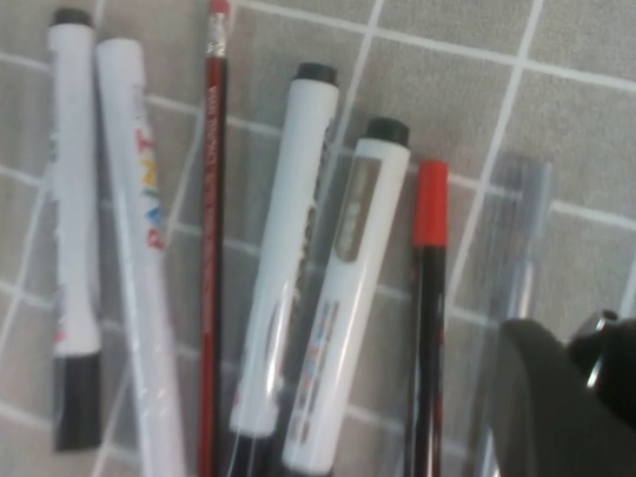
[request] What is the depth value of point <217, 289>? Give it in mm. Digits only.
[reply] 231
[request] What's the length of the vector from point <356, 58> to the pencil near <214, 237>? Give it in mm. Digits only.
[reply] 74
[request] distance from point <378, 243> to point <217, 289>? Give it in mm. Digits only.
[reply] 56
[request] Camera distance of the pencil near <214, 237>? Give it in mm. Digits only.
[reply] 232
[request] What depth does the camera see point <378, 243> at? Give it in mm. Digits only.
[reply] 213
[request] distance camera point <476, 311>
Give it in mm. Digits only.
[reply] 219
